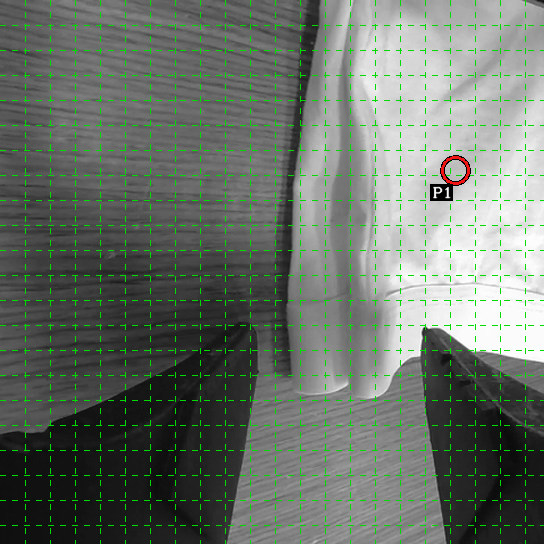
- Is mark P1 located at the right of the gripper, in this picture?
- yes
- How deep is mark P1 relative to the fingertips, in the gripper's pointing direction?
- 5.5 cm
